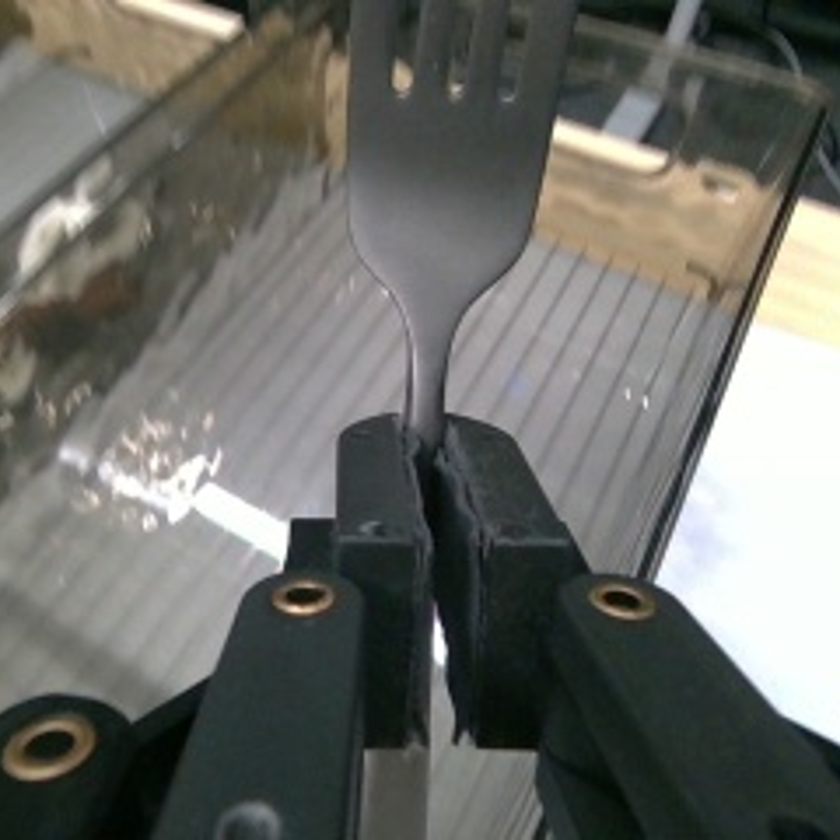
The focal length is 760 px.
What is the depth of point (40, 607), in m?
0.22
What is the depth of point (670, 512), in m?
0.15
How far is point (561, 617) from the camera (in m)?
0.07
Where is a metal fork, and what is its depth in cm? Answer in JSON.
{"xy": [456, 159], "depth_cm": 8.9}
